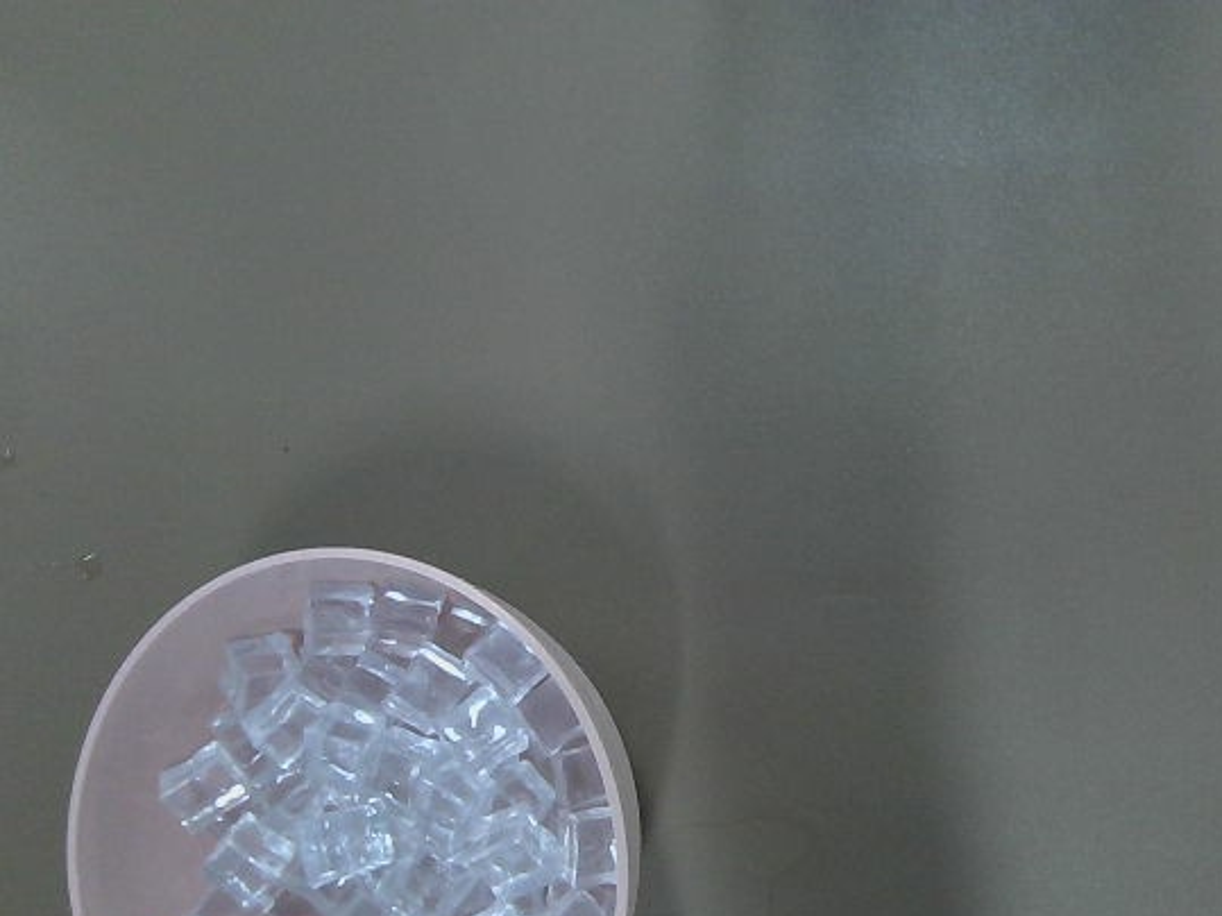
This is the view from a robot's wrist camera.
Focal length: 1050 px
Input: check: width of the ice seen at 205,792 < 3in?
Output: Yes.
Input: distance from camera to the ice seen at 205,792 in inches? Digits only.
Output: 15.1
